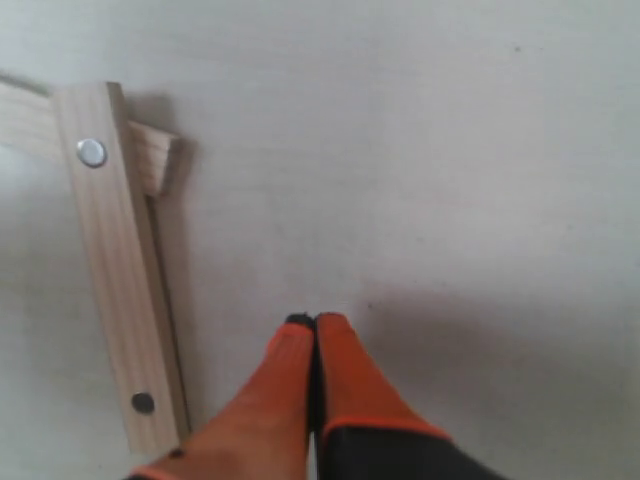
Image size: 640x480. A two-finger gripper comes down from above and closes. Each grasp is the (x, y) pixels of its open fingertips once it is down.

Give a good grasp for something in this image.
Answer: [[76, 278], [200, 267]]

